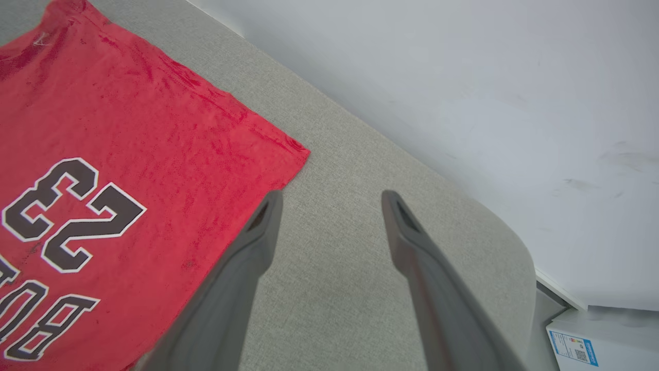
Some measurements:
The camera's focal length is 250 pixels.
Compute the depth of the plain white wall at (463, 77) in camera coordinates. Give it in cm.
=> 39.4
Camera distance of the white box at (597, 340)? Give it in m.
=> 0.610
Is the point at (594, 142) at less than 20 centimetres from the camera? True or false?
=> False
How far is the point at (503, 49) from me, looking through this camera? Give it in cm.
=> 33.7
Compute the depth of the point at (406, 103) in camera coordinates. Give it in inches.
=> 19.1
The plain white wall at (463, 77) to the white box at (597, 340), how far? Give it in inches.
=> 31.2
